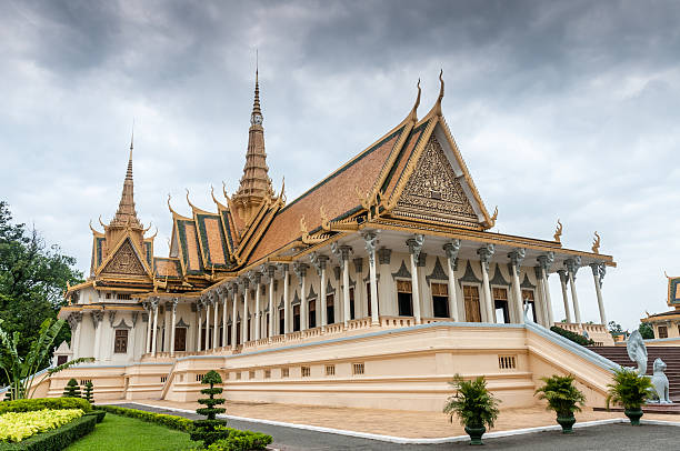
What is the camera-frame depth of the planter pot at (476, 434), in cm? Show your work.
Edge pixels: (464, 429), (486, 429)
Real size across the line of sight ≈ 29.0 cm
Size in the image = 486 - 464 = 22 px
Focal length ≈ 530 px
Distance = focal length × real size / size in the image = 530 × 29.0 / 22 = 698.6 cm
